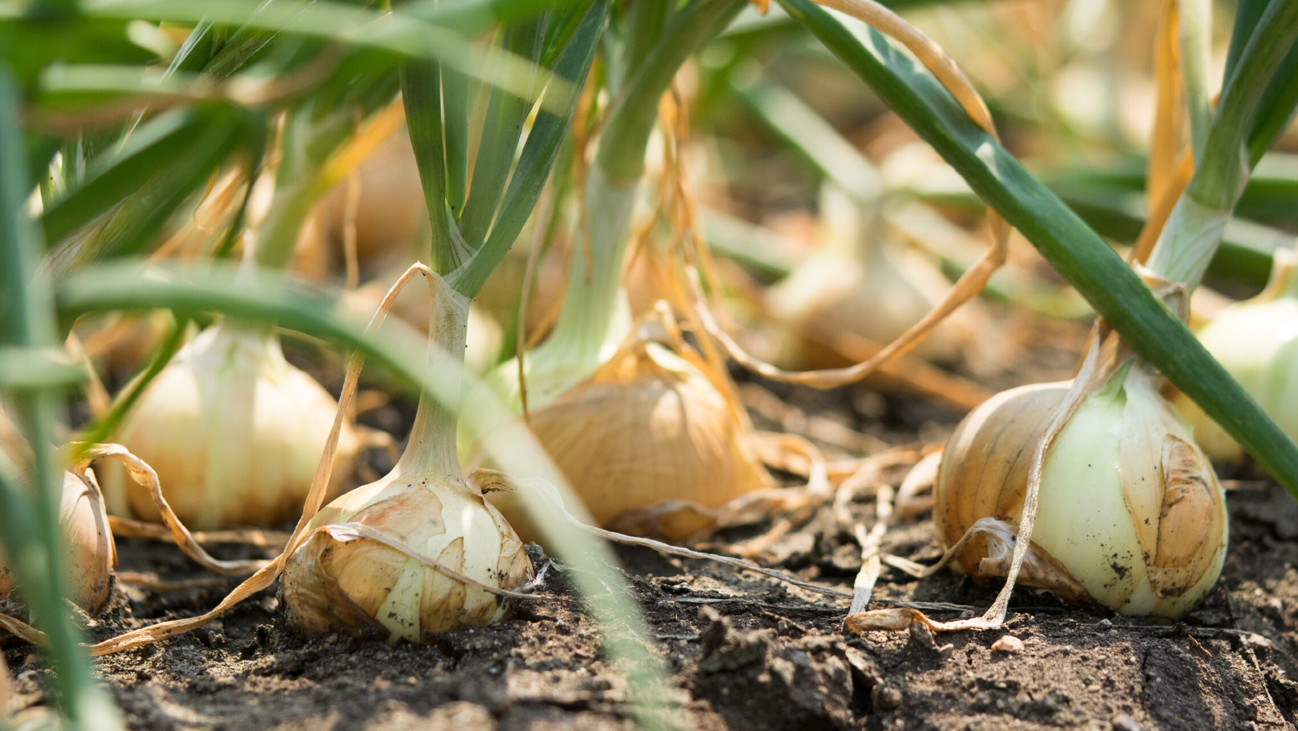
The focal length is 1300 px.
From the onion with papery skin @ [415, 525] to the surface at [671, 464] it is 13 cm.
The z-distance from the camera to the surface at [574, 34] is 38 cm.
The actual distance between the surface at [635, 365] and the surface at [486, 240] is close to 12 cm.
